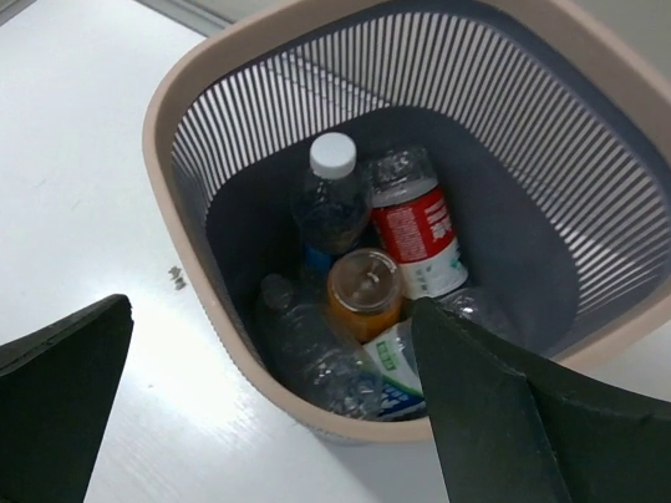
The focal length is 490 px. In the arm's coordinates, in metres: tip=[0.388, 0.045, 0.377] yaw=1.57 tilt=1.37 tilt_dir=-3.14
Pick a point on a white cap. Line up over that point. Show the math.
White cap: pixel (334, 153)
Going straight down, the gripper lands at: (300, 445)
Gap right in the image ≈ 0.031 m
Gap up in the image ≈ 0.161 m
Image right, in the arm's axes = (cos(yaw), sin(yaw)) = (cos(1.57), sin(1.57)) = (0.001, 1.000)
Image up, in the arm's axes = (-sin(yaw), cos(yaw)) = (-1.000, 0.001)
Move = gap right * image right + gap up * image up = 0.031 * (0.001, 1.000) + 0.161 * (-1.000, 0.001) = (-0.161, 0.031) m
New position = tip + move = (0.388, 0.045) + (-0.161, 0.031) = (0.227, 0.076) m
Distance to move = sqrt((-0.161)^2 + 0.031^2) = 0.164 m
Already lined up (within 0.02 m)? 0.164 >= 0.02, so no
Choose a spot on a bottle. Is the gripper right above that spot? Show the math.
Bottle: pixel (331, 201)
Going straight down, the gripper lands at: (300, 445)
Gap right in the image ≈ 0.031 m
Gap up in the image ≈ 0.154 m
Image right, in the arm's axes = (cos(yaw), sin(yaw)) = (cos(1.57), sin(1.57)) = (0.001, 1.000)
Image up, in the arm's axes = (-sin(yaw), cos(yaw)) = (-1.000, 0.001)
Move = gap right * image right + gap up * image up = 0.031 * (0.001, 1.000) + 0.154 * (-1.000, 0.001) = (-0.154, 0.031) m
New position = tip + move = (0.388, 0.045) + (-0.154, 0.031) = (0.234, 0.076) m
Distance to move = sqrt((-0.154)^2 + 0.031^2) = 0.157 m
Lined up (within 0.02 m)? 0.157 >= 0.02, so no
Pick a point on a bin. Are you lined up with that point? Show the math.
Bin: pixel (461, 57)
Going straight down, the gripper lands at: (300, 445)
Gap right in the image ≈ 0.120 m
Gap up in the image ≈ 0.217 m
Image right, in the arm's axes = (cos(yaw), sin(yaw)) = (cos(1.57), sin(1.57)) = (0.001, 1.000)
Image up, in the arm's axes = (-sin(yaw), cos(yaw)) = (-1.000, 0.001)
Move = gap right * image right + gap up * image up = 0.120 * (0.001, 1.000) + 0.217 * (-1.000, 0.001) = (-0.217, 0.120) m
New position = tip + move = (0.388, 0.045) + (-0.217, 0.120) = (0.171, 0.165) m
Distance to move = sqrt((-0.217)^2 + 0.120^2) = 0.248 m
Lined up (within 0.02 m)? 0.248 >= 0.02, so no
